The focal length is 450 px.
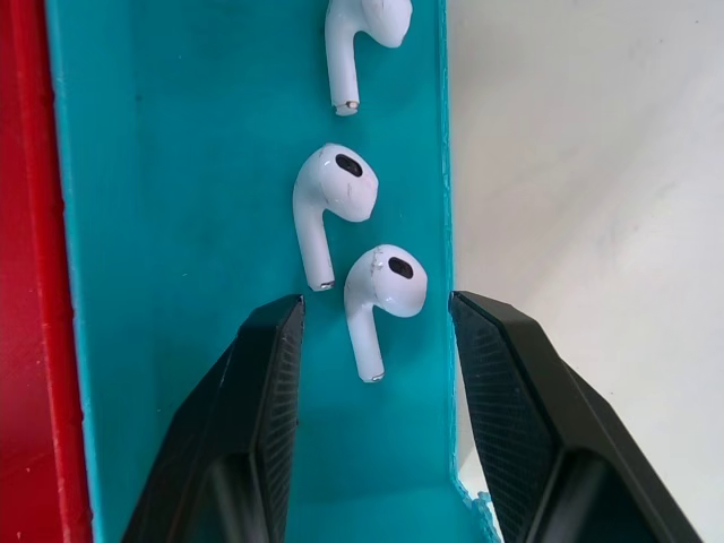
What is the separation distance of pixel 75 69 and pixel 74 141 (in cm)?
1.3

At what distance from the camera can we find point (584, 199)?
13.1 centimetres

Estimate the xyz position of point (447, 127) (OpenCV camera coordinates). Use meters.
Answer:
(0.026, -0.039, 0.122)

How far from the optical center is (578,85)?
128 millimetres

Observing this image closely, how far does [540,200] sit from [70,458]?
129 mm

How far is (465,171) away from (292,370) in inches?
2.99

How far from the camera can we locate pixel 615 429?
0.061m

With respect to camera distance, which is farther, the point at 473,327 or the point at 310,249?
the point at 310,249

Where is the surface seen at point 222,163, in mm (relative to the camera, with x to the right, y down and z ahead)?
(-34, -27, 114)

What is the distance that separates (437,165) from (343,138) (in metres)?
0.027

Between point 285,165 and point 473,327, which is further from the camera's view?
point 285,165

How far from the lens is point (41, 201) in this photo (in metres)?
0.079

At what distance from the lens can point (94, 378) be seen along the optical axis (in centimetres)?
8.2

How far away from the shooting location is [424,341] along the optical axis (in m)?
0.125

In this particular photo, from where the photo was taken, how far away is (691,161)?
13.6 cm

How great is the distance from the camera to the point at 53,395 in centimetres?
8.1

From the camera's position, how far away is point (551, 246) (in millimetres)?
131

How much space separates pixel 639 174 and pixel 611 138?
0.015m

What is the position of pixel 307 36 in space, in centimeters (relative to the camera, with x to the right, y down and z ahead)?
(-1.2, -5.9, 11.3)

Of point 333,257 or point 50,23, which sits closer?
point 50,23
